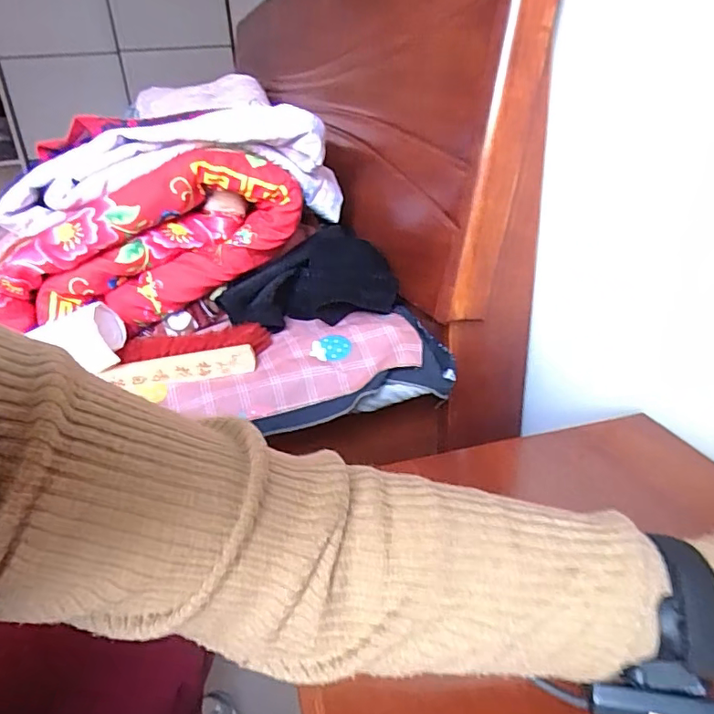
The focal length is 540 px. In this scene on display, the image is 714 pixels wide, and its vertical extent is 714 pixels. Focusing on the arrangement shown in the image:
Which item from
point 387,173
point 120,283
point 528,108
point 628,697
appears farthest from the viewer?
point 387,173

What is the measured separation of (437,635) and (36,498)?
179mm

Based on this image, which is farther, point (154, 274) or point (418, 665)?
point (154, 274)

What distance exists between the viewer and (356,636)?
250mm

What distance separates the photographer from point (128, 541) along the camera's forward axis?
20.1 centimetres

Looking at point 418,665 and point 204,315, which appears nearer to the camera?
point 418,665

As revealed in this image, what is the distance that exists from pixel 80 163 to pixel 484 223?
510mm

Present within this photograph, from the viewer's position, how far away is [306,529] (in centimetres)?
23.4

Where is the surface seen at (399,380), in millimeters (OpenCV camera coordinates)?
(52, 28, 657)

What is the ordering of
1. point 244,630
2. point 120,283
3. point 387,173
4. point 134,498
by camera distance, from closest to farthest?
point 134,498 < point 244,630 < point 120,283 < point 387,173

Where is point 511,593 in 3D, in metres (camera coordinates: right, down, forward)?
(0.071, 0.108, 0.248)

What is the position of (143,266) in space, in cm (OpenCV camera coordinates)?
(-28.4, -12.1, 71.9)

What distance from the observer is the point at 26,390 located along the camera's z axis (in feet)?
0.646

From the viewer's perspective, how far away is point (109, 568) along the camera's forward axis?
200mm

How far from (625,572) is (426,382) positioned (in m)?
0.421

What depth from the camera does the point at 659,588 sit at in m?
0.255

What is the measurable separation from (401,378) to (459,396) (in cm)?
11.1

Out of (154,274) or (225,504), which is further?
(154,274)

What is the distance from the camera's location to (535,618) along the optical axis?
0.811ft

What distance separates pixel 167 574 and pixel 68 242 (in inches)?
23.35

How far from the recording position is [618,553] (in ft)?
0.846

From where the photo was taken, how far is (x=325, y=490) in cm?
24.9

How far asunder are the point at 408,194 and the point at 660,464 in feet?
1.658
